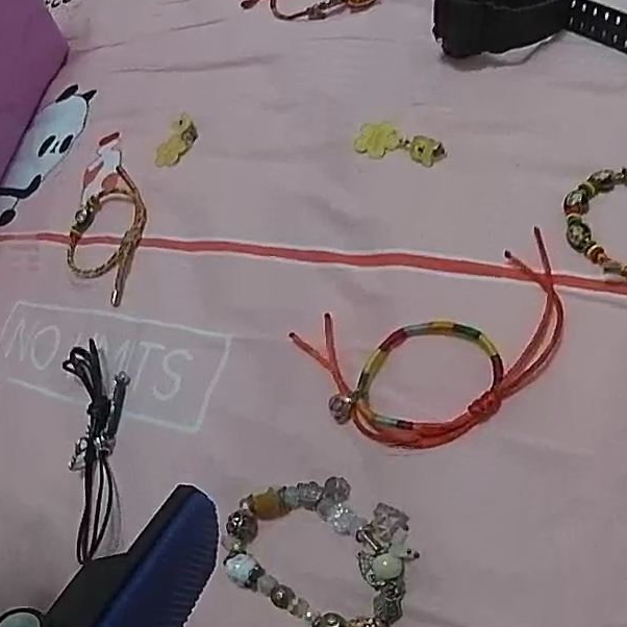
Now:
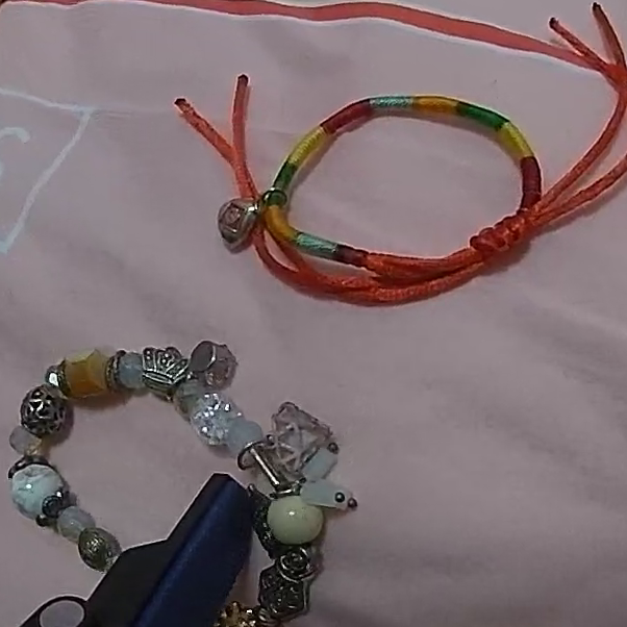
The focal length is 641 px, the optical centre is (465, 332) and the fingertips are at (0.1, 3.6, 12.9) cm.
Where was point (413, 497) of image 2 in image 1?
[451, 549]
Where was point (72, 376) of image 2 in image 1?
[256, 503]
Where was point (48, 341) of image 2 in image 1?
[236, 485]
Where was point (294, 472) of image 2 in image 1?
[385, 540]
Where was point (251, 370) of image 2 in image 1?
[358, 490]
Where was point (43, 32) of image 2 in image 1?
[175, 274]
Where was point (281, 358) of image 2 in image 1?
[375, 482]
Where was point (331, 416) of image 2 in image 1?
[404, 508]
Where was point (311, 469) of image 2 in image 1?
[395, 538]
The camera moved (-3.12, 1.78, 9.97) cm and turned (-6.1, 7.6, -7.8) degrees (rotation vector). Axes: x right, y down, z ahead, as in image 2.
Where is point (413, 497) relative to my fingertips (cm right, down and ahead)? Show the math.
In image 1: (451, 549)
Lens distortion: small
Corrected for the turn = (451, 549) rotated by (6.1, -7.6, 7.8) degrees = (343, 468)
Disparity in x = 343 − 413 = -70 px
Pixels from centre = 343 − 465 = -122 px
Depth = (focal length × move right − pixels from centre × move ahead) / disparity = (641 × (-3.12) − (-122) × 9.97) / (-70) = (-1999.92 − (-1216.34)) / (-70) = -783.58 / (-70) = 11.2 cm
Right of the camera = (x − centre x) × depth / focal length = (413 − 465) × 11.2 / 641 = -0.9 cm
Down from the camera = (y − centre y) × depth / focal length = (497 − 332) × 11.2 / 641 = 2.9 cm
From the fingertips = (right, down, depth) − fingertips = (-0.9, 2.9, 11.2) − (0.1, 3.6, 12.9) = (-1.0, -0.7, -1.7) cm
Would closing now pinch that exact spot? maybe
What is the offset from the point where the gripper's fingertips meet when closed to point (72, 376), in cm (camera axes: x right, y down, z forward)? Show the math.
In image 1: (256, 503)
Lens distortion: too large to triangulate
Estimated depth ≈ 11.3 cm
Right of the camera ≈ -8.1 cm
Down from the camera ≈ 0.9 cm
From the fingertips = (right, down, depth) − fingertips = (-8.1, 0.9, 11.3) − (0.1, 3.6, 12.9) = (-8.2, -2.7, -1.6) cm
Would closing now pinch that exact spot? no
